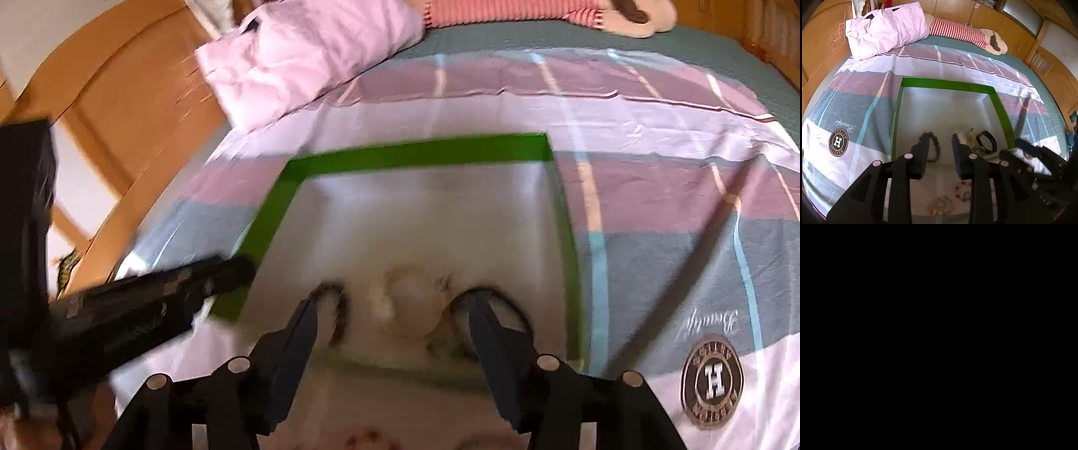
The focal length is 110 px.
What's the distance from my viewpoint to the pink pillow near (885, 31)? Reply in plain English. Along the camera's viewing axis, the pink pillow near (885, 31) is 14.7 inches out.
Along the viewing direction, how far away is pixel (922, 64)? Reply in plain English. The range from the camera to pixel (922, 64) is 16.7 inches.
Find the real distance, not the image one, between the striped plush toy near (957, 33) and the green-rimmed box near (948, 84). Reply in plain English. The distance separating the striped plush toy near (957, 33) and the green-rimmed box near (948, 84) is roughly 29.8 inches.
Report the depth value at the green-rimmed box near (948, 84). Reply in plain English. The z-distance from the camera to the green-rimmed box near (948, 84) is 11.2 inches.
